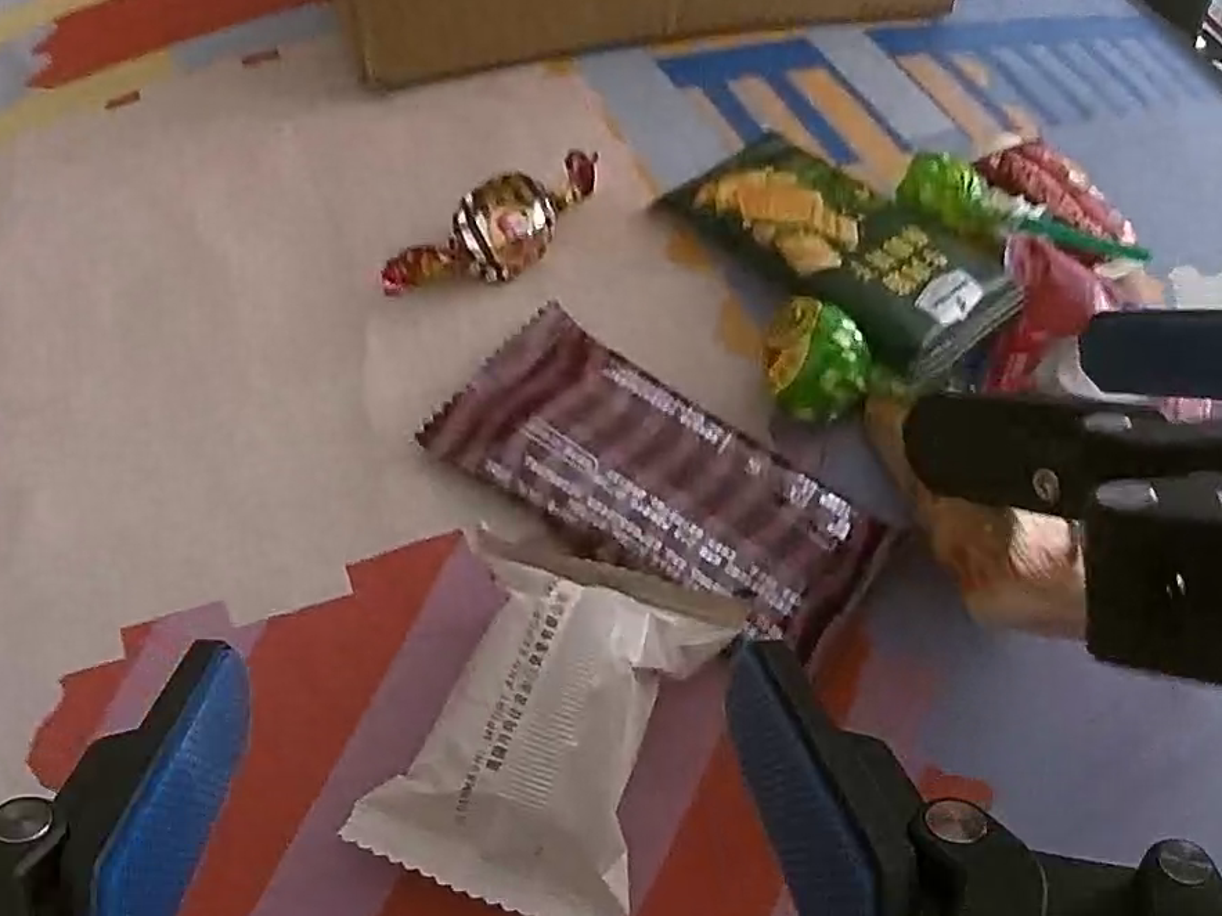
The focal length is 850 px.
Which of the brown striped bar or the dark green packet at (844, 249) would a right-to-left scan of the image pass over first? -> The dark green packet
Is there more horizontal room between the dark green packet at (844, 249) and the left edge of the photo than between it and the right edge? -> Yes
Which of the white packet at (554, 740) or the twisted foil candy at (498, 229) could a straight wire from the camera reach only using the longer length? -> The twisted foil candy
